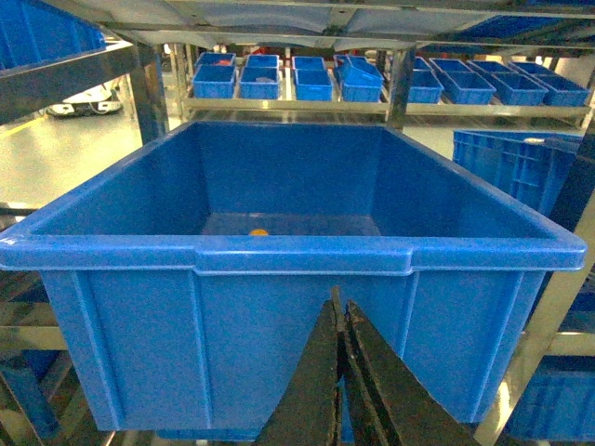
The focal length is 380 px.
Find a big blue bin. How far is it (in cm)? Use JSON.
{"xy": [187, 313], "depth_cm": 23.2}
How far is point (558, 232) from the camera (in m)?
0.244
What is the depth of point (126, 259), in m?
0.209
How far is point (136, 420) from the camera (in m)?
0.280
